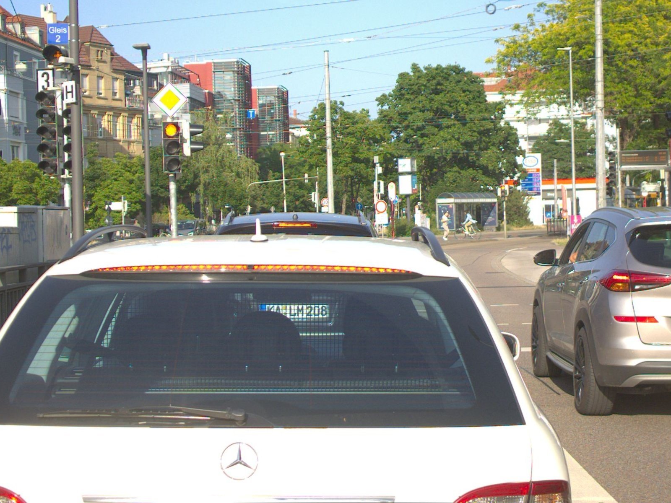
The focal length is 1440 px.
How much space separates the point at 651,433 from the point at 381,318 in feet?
23.6

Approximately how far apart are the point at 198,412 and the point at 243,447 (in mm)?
133

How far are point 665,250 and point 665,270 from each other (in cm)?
17

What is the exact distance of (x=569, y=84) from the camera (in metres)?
67.8

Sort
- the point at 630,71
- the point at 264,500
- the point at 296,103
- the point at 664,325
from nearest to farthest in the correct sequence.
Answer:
1. the point at 264,500
2. the point at 664,325
3. the point at 296,103
4. the point at 630,71

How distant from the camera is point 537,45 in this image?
230ft

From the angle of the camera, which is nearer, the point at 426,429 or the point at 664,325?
the point at 426,429

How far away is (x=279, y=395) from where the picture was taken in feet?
11.0

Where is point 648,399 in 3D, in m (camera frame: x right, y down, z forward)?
(2.43, 1.14, 11.11)

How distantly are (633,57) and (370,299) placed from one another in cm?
6582

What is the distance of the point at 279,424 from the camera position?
3.36 meters

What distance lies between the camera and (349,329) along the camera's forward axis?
3.63m

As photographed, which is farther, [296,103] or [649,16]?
[649,16]

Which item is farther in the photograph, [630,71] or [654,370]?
[630,71]

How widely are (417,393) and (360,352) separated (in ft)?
0.62

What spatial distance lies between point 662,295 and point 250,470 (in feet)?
24.9

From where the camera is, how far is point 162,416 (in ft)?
11.0

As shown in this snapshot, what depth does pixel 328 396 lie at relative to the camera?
3.38m

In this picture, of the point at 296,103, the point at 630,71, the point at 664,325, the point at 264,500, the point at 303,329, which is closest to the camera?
the point at 264,500

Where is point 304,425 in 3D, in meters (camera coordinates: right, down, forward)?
(-0.07, 0.41, 3.38)

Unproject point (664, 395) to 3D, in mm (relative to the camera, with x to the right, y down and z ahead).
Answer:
(2517, 1095, 10969)

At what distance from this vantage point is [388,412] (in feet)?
11.1

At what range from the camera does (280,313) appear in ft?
12.1
